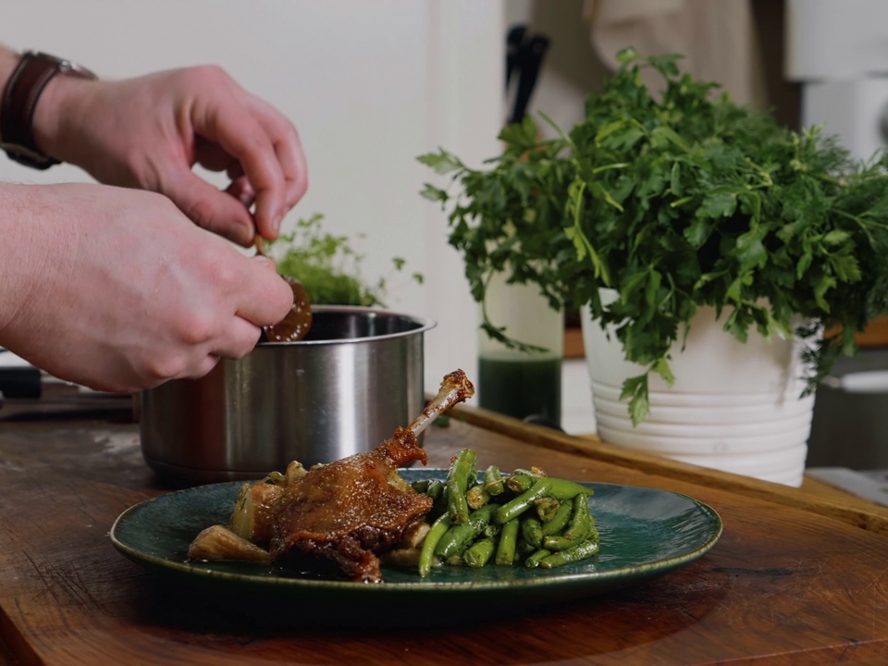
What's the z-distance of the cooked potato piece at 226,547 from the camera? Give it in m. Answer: It's about 0.781 m away.
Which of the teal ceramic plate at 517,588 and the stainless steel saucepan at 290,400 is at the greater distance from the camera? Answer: I'd go with the stainless steel saucepan.
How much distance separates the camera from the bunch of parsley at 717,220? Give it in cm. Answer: Roughly 97.7 cm.
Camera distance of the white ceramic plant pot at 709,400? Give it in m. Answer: 1.045 m from the camera.
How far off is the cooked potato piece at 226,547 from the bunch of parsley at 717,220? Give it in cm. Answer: They're about 35.2 cm apart.
